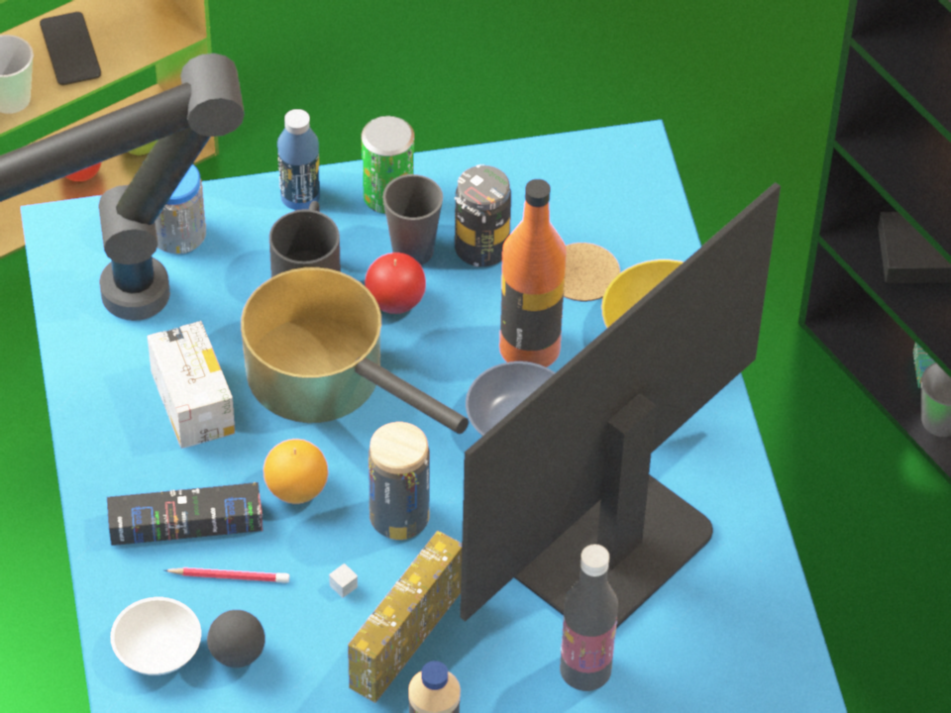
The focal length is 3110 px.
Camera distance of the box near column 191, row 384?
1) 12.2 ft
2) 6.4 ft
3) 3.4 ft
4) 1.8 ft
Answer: 1)
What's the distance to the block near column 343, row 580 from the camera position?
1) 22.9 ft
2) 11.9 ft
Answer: 2)
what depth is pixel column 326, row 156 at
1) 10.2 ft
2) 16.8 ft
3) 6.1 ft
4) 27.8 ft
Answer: 2)
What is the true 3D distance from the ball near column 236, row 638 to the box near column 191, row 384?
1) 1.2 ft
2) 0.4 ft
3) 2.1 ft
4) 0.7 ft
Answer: 1)
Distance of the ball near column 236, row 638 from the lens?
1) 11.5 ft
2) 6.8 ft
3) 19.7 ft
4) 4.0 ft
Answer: 1)
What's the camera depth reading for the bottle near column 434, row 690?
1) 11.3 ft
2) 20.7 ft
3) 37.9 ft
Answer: 1)
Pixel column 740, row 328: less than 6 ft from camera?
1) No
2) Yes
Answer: 1)
